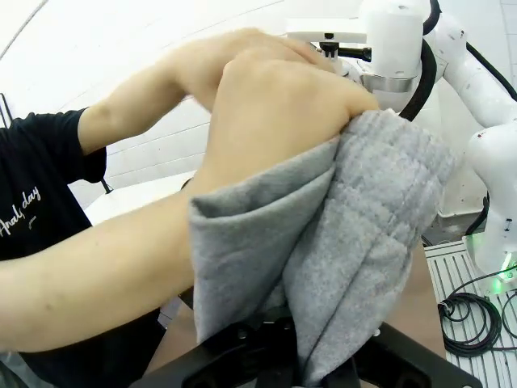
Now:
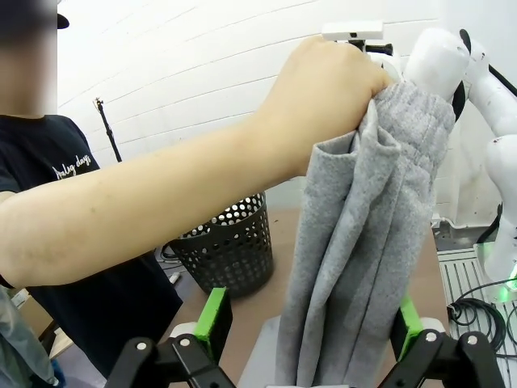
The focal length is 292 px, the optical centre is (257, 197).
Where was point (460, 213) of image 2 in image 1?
[447, 202]
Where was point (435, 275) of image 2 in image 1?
[424, 275]
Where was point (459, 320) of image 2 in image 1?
[452, 316]
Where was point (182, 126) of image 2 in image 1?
[160, 136]
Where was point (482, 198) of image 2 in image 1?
[468, 185]
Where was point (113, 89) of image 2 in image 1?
[89, 103]
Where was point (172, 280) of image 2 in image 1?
hidden
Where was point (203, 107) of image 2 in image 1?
[181, 116]
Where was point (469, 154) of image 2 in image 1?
[452, 143]
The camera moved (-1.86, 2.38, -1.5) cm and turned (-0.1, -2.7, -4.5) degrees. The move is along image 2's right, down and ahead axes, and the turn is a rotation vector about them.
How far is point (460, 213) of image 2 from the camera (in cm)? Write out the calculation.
In image 1: (447, 202)
Lens distortion: too large to triangulate
Depth: about 164.7 cm
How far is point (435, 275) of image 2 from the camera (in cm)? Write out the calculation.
In image 1: (424, 275)
Lens distortion: too large to triangulate
Depth: about 53.3 cm
